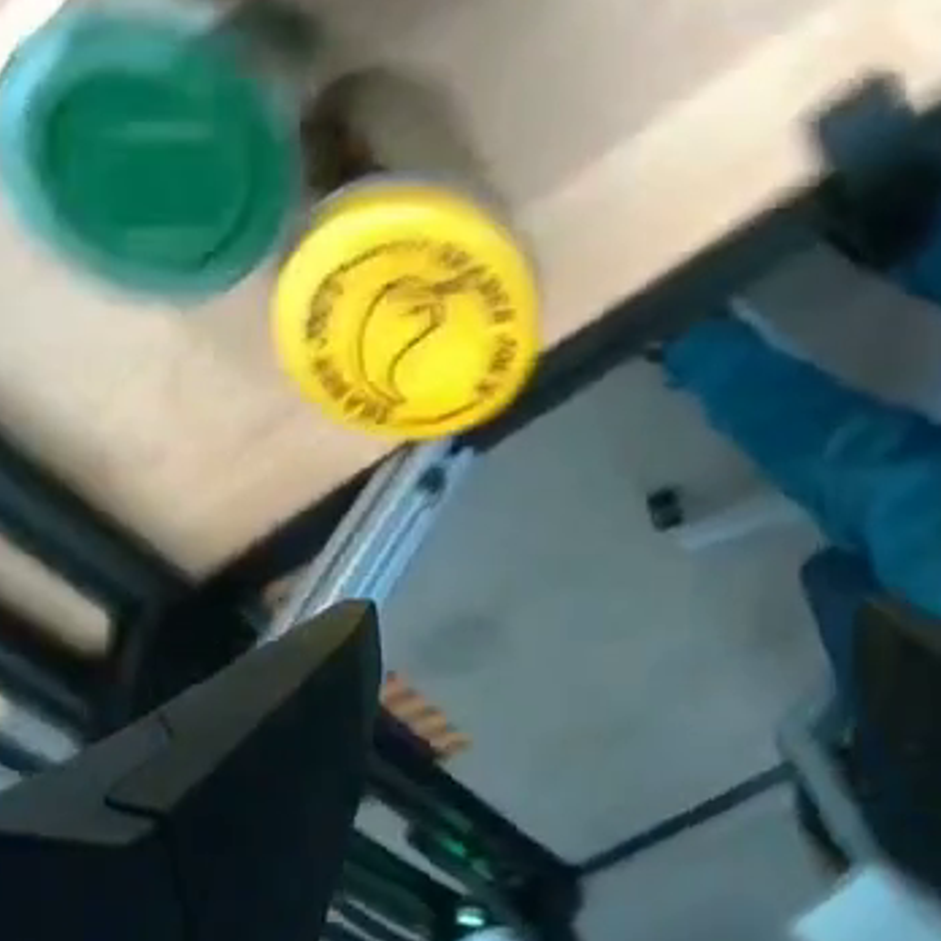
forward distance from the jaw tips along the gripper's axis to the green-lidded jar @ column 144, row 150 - 4.7 cm
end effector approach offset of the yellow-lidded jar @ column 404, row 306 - 5.9 cm
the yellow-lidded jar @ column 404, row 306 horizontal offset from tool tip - left 3.1 cm
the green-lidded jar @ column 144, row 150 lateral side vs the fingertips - left
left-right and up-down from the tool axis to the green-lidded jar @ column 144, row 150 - left 6.9 cm; up 5.8 cm
